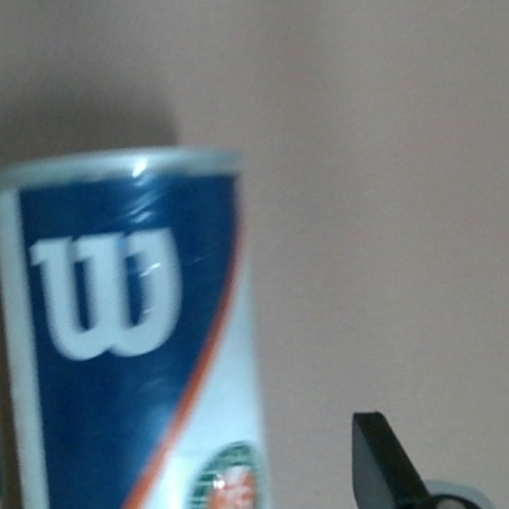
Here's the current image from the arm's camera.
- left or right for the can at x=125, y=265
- That's left.
